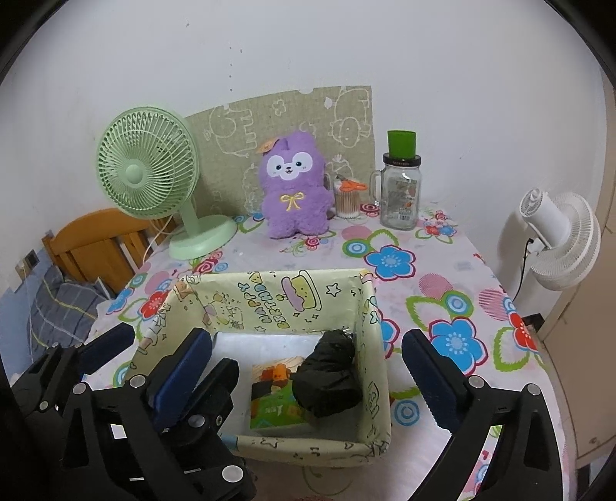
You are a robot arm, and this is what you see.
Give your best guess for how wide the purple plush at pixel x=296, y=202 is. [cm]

Approx. 12.1 cm.

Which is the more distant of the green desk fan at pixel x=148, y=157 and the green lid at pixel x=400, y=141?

The green lid.

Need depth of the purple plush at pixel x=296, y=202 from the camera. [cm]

Approx. 42.4 cm.

